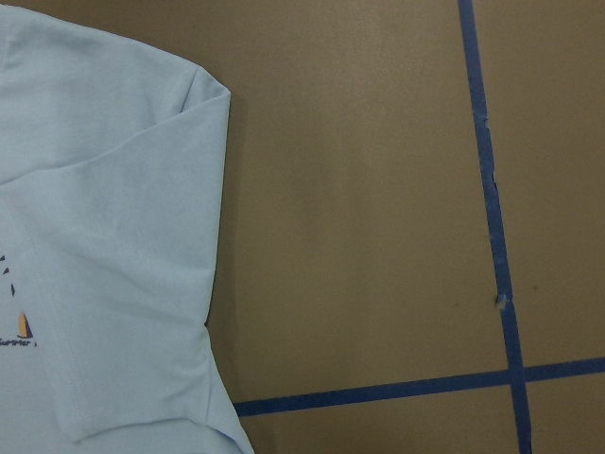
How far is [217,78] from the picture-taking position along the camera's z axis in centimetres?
30.8

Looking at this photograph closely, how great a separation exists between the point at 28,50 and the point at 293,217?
223 mm

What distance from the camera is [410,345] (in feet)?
0.963

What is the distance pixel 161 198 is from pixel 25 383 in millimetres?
154

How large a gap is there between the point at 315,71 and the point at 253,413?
23.8 centimetres

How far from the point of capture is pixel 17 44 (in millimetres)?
310

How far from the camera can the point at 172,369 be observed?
0.944 feet

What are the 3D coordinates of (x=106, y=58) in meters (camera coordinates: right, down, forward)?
(-0.138, -0.117, 0.306)

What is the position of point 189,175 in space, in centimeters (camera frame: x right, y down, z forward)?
(-7.7, -3.4, 29.5)

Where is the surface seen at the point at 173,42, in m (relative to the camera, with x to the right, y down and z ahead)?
(-0.092, -0.130, 0.310)

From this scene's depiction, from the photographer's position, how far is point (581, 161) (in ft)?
0.984

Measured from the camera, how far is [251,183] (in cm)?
30.2

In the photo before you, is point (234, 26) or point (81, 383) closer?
point (81, 383)

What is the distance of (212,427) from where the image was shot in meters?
0.284

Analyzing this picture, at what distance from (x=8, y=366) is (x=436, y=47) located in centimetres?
36.5

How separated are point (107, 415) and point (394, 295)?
0.676 feet

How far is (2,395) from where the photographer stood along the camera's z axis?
29.1 centimetres

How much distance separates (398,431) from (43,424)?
23.6 centimetres

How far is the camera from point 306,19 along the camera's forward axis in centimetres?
30.9
